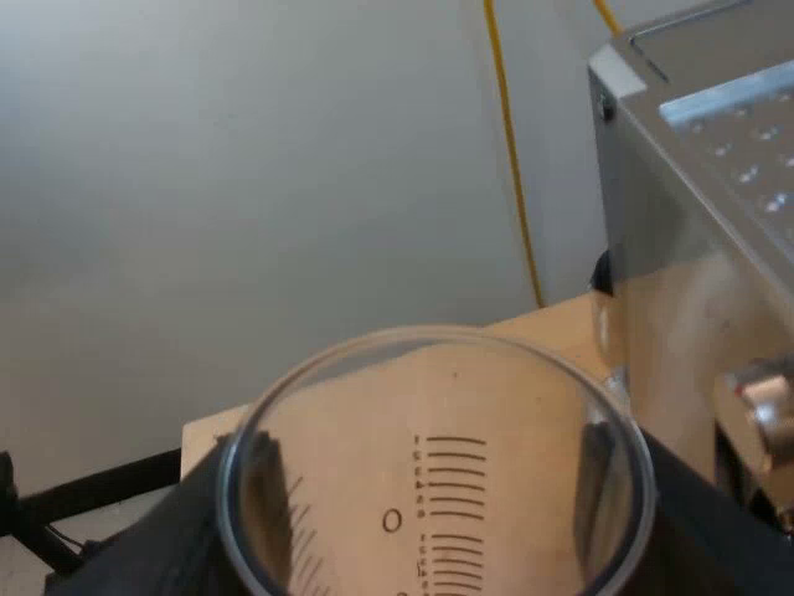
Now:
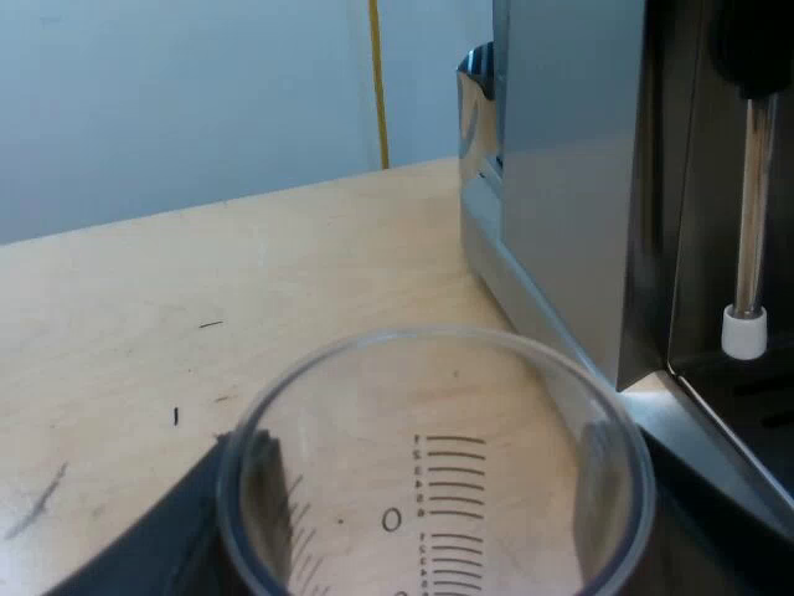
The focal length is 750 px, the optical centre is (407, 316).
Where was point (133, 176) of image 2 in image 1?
[311, 232]
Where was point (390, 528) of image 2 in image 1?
moved
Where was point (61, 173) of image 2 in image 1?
[255, 238]
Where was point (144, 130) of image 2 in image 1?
[316, 197]
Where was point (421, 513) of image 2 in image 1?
moved
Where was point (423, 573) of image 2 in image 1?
moved
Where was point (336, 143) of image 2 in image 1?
[477, 178]
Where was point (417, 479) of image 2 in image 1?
moved
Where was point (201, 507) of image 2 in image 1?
on the gripper
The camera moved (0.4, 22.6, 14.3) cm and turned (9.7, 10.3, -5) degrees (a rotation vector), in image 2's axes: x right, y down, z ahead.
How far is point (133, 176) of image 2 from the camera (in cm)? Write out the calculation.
Same point in image 1: (311, 232)
Lens distortion: small
Corrected for the turn = (311, 232) rotated by (-9.7, -10.3, 5) degrees = (172, 344)
Disparity in y = 344 - 176 = 168 px
Pixels from centre = 344 - 316 = 28 px
Depth = (focal length * move down - pixels from centre * move ahead) / disparity = (750 * 22.6 - 28 * 14.3) / 168 = (16950 - 400.4) / 168 = 16549.6 / 168 = 98.5 cm
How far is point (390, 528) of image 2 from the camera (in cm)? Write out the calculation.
Same point in image 1: it moved, so can't triangulate
Depth ≈ 13.5 cm
